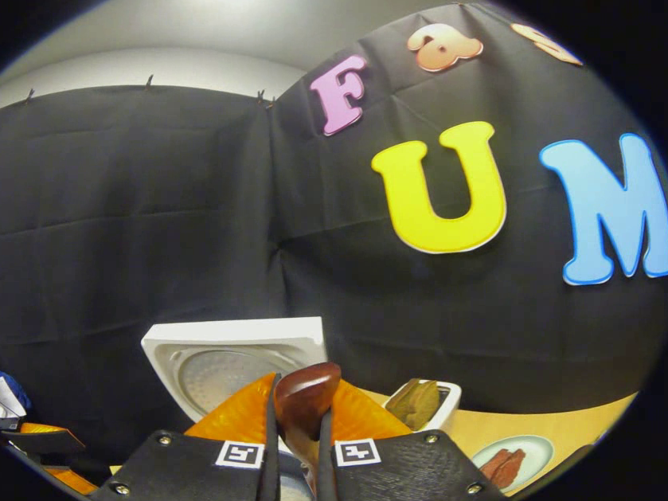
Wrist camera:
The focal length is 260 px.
Question: What's the range from the camera to pixel (433, 338)?
Options: 35.4 centimetres | 52.4 centimetres
Answer: 52.4 centimetres

Question: Depth to pixel (283, 340), please.
Options: 13.5 centimetres | 22.2 centimetres
Answer: 22.2 centimetres

Question: What's the straight distance from pixel (136, 139) over to pixel (433, 338)?
Options: 119.8 centimetres | 59.2 centimetres
Answer: 119.8 centimetres

Question: Depth order question: does pixel (314, 193) come after pixel (408, 249) going away from the camera?
Options: Yes | No
Answer: Yes

Question: please estimate depth for pixel (136, 139)
Options: 14.8 centimetres | 31.2 centimetres | 65.8 centimetres | 7.0 centimetres
Answer: 65.8 centimetres

Question: distance from camera to pixel (253, 301)?
Options: 53.5 centimetres | 86.2 centimetres
Answer: 86.2 centimetres

Question: Camera-to-pixel (266, 288) range?
Options: 89.8 centimetres | 55.7 centimetres | 233.9 centimetres | 145.0 centimetres
Answer: 89.8 centimetres

